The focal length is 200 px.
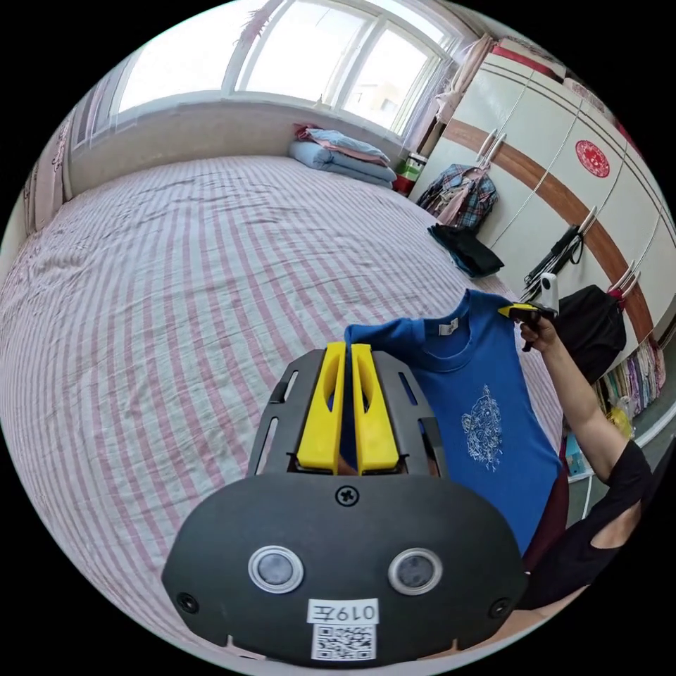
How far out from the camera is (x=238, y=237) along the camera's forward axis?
436mm

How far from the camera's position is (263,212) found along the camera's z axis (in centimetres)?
54.1

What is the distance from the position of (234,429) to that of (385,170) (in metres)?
2.110

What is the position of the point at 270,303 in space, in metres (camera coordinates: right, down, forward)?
(-0.135, -0.079, 0.365)

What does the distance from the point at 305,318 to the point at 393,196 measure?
1381 millimetres

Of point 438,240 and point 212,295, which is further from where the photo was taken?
point 438,240

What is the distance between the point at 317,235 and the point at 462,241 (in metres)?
0.836

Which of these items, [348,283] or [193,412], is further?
[348,283]

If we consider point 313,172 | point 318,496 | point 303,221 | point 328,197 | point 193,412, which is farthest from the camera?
point 313,172

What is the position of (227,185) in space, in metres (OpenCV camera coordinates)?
(-0.483, -0.678, 0.604)

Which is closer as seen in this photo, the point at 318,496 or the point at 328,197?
the point at 318,496

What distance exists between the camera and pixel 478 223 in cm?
161.7

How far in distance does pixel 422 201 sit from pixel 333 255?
2.172 m

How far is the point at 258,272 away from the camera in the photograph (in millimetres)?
395

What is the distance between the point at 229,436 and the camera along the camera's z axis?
23.0cm

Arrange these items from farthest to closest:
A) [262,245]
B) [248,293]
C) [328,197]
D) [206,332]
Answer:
[328,197], [262,245], [248,293], [206,332]

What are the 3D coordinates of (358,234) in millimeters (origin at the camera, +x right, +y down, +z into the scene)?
(62, -384, 637)

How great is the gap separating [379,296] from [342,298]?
0.106m

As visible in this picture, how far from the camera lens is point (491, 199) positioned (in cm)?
136.0

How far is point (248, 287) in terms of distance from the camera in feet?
1.201

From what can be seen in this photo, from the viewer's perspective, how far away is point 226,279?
35.7cm

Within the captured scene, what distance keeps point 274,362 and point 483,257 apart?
1.134m

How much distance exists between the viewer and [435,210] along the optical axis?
1.730 m
